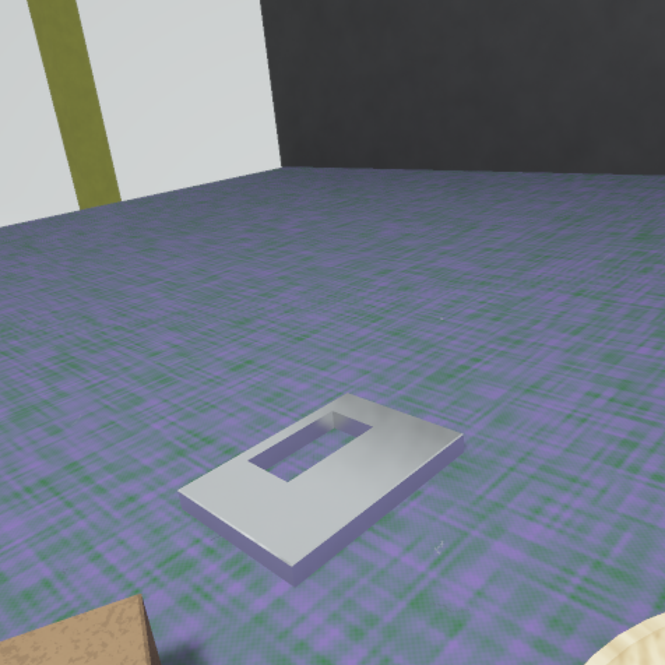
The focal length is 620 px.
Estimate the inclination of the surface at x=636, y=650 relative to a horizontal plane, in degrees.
63°

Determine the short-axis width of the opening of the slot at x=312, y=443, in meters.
0.025 m

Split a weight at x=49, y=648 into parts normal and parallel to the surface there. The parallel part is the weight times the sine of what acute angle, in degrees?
0°

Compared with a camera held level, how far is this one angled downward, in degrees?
22°

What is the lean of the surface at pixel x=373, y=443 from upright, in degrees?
90°

